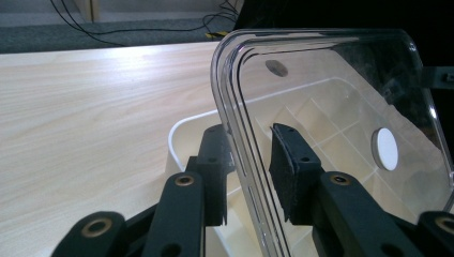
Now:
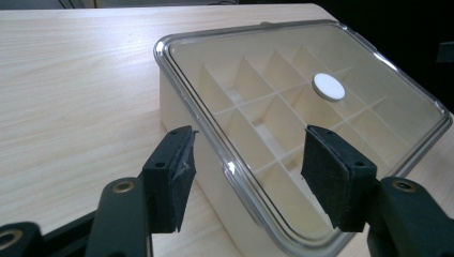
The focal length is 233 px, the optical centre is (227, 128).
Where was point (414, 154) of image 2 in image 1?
hidden
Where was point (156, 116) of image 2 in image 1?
[160, 181]
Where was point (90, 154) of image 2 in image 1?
hidden
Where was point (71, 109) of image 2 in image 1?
[68, 178]
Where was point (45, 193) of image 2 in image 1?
out of view
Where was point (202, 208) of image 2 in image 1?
out of view
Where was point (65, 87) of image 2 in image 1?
[63, 149]
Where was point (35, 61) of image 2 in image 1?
[31, 118]
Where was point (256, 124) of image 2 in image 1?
hidden
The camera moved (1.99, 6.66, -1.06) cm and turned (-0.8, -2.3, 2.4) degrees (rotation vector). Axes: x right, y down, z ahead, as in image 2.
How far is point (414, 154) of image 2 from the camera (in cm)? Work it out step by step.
In image 1: hidden, so can't triangulate
Estimated depth: about 20.8 cm
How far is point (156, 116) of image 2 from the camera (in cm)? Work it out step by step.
In image 1: (160, 181)
Lens distortion: small
Without the rotation = (160, 181) rotated by (0.8, 2.3, -2.4) degrees = (172, 180)
Parallax in y = 180 - 116 = 64 px
Pixels from centre = 180 - 128 = 52 px
Depth = (focal length * move down - pixels from centre * move ahead) / parallax = (233 * 6.66 - 52 * (-1.06)) / 64 = (1551.78 - (-55.12)) / 64 = 1606.9 / 64 = 25.1 cm
